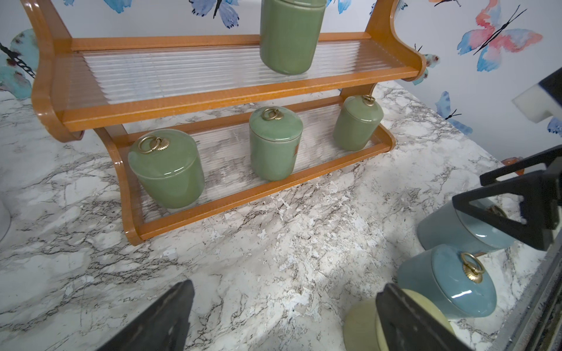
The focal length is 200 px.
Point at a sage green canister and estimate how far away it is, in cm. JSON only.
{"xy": [291, 18], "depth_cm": 21.7}
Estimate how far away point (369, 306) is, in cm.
20.8
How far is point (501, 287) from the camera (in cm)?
31.6
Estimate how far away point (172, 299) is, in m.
0.08
